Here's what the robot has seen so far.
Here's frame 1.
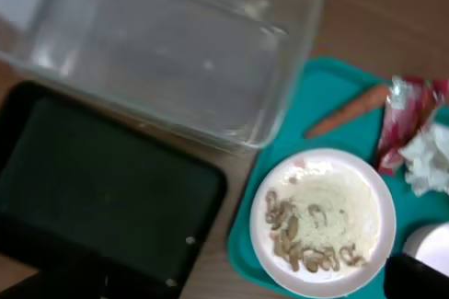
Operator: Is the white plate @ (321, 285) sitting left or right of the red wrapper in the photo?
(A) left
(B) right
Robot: A
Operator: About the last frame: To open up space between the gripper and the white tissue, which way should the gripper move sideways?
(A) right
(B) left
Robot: B
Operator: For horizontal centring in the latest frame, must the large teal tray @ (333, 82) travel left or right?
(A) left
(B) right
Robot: A
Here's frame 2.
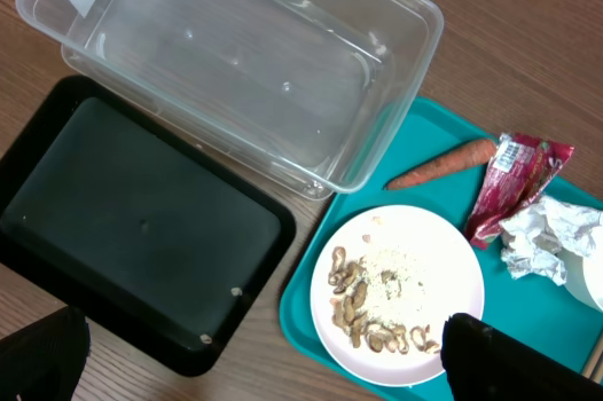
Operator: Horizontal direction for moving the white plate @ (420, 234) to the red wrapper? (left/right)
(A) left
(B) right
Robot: B
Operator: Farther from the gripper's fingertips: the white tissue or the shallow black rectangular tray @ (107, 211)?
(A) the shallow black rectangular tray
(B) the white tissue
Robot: B
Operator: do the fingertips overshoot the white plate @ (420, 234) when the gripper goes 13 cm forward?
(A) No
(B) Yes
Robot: A
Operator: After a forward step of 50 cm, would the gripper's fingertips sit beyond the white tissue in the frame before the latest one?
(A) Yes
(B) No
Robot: A
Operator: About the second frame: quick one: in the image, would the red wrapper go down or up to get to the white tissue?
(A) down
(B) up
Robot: A
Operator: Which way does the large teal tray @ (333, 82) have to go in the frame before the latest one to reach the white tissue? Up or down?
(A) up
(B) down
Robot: B
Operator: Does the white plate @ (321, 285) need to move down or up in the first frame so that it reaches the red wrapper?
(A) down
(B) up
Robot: B
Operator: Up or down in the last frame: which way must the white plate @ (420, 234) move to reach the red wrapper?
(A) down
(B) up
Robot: B
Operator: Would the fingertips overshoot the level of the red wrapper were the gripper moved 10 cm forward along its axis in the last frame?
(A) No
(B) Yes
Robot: A
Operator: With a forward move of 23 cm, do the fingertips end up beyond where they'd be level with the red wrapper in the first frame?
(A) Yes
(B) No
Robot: B
